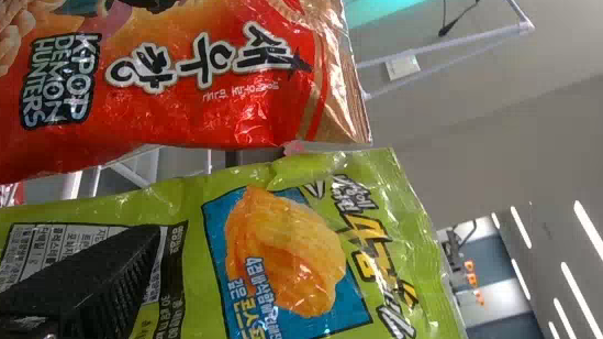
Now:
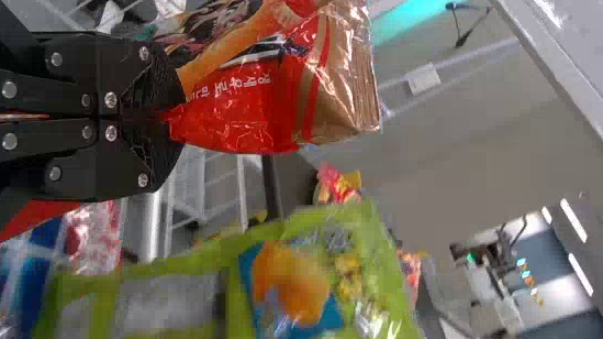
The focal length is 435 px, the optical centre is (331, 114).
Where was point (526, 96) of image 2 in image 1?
[507, 92]
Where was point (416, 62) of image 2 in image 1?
[398, 48]
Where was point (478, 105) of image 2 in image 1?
[457, 97]
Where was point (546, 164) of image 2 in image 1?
[516, 165]
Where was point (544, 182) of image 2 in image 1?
[511, 183]
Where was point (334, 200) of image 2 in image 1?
hidden
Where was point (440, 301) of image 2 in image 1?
hidden
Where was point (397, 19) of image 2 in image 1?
[381, 1]
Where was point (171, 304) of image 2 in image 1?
hidden
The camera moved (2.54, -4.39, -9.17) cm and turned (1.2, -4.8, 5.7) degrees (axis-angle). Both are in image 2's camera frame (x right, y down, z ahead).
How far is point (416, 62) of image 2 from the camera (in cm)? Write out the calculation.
In image 1: (398, 48)
Lens distortion: small
Without the rotation = (398, 48) rotated by (-1.2, 4.8, -5.7) degrees = (429, 48)
Parallax in y = 48 - 62 = -14 px
Pixels from centre = 48 - 114 = -66 px
Depth = (focal length · move down - pixels from centre · move ahead) / parallax = (435 · (-4.39) - (-66) · (-9.17)) / (-14) = (-1909.65 - 605.22) / (-14) = -2514.87 / (-14) = 179.6 cm
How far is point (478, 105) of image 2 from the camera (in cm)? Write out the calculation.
In image 1: (457, 97)
Lens distortion: small
Without the rotation = (457, 97) rotated by (-1.2, 4.8, -5.7) degrees = (495, 91)
Parallax in x = 495 - 478 = 17 px
Pixels from centre = 495 - 331 = 164 px
Depth = (focal length · move right - pixels from centre · move ahead) / parallax = (435 · 2.54 - 164 · (-9.17)) / 17 = (1104.9 - (-1503.88)) / 17 = 2608.78 / 17 = 153.5 cm
